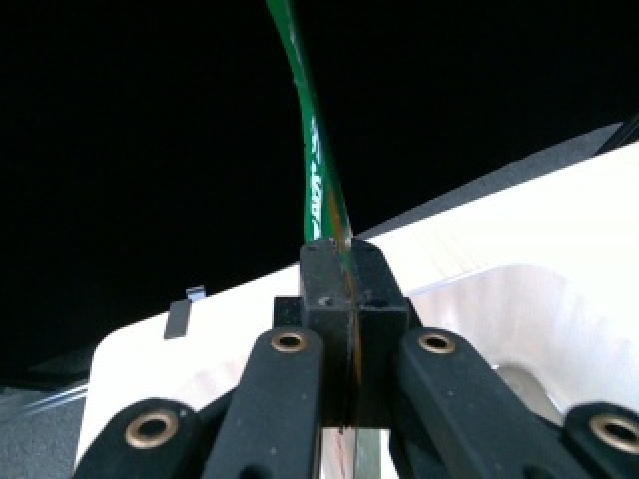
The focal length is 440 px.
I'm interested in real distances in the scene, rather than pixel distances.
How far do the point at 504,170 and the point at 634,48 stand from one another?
1.287 feet

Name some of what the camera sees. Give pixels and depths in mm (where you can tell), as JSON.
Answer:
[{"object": "thin green bag", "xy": [310, 150]}, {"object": "pale tray", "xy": [560, 320], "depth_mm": 259}]

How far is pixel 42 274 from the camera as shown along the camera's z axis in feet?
2.99

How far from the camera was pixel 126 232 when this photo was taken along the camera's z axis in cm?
91.2

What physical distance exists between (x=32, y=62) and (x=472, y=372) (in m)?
0.86

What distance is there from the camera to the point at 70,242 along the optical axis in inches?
35.03

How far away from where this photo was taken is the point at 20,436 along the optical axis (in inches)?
42.73

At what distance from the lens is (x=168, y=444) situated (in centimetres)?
5.2

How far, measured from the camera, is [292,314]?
89mm

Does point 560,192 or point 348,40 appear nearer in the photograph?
point 560,192

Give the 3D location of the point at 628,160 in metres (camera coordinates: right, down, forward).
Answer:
(0.303, -0.078, 0.444)

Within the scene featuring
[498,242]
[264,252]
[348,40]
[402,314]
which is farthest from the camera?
[264,252]

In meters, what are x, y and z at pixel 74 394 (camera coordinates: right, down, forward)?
(-0.671, 0.425, 1.145)

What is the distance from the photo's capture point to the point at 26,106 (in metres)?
0.72

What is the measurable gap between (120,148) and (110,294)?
1.226 feet

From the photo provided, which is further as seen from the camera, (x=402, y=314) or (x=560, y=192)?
(x=560, y=192)

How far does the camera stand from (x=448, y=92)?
97.9 cm

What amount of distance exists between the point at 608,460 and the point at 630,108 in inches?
56.42
